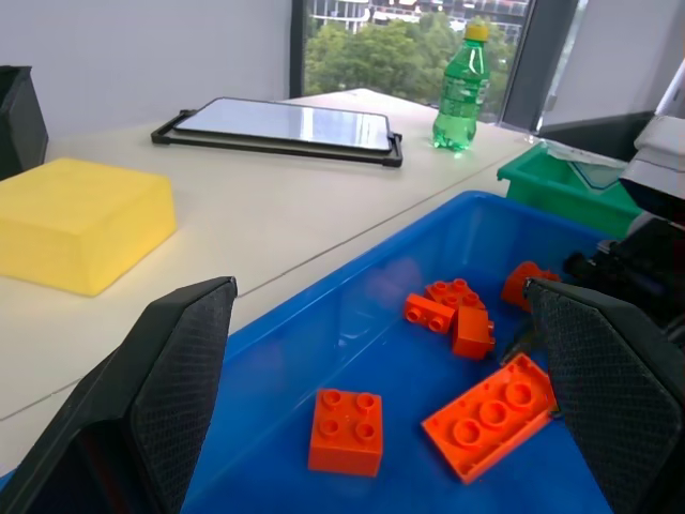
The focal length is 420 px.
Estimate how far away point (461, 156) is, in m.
0.593
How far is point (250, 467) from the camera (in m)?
0.184
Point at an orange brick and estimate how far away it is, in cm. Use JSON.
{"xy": [346, 444], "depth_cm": 17.8}
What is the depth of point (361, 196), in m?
0.442
